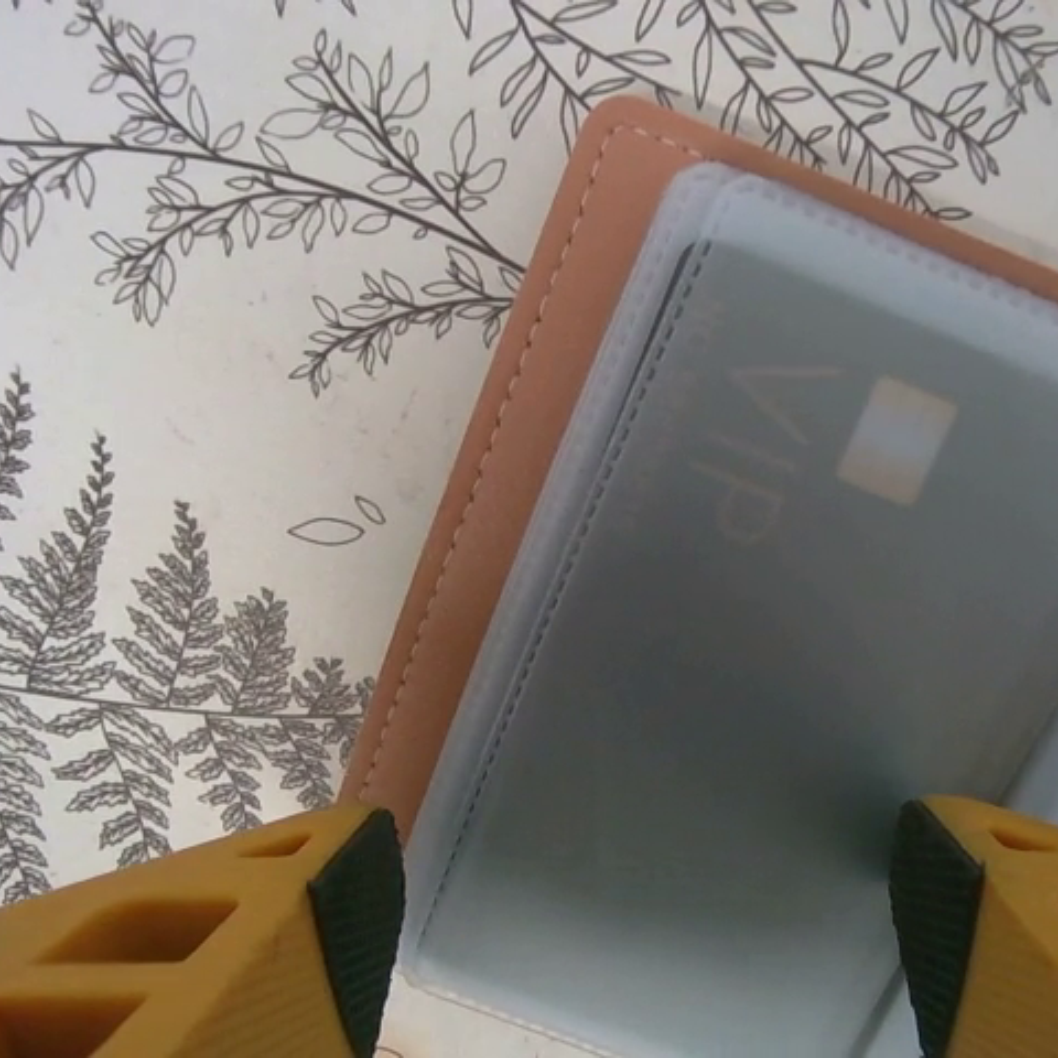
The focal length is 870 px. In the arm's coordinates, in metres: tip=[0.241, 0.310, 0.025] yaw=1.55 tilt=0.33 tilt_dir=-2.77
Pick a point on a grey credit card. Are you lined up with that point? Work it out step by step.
Grey credit card: pixel (858, 545)
Spot straight below the gripper: (653, 827)
Gap right in the image ≈ 0.022 m
Gap up in the image ≈ 0.032 m
Image right, in the arm's axes = (cos(yaw), sin(yaw)) = (cos(1.55), sin(1.55)) = (0.021, 1.000)
Image up, in the arm's axes = (-sin(yaw), cos(yaw)) = (-1.000, 0.021)
Move = gap right · image right + gap up · image up = 0.022 · (0.021, 1.000) + 0.032 · (-1.000, 0.021) = (-0.032, 0.023) m
Goal = tip + move = (0.241, 0.310) + (-0.032, 0.023) = (0.209, 0.333) m
Distance to move = √((-0.032)² + 0.023²) = 0.039 m
Lined up (within 0.02 m)? 0.039 ≥ 0.02, so no
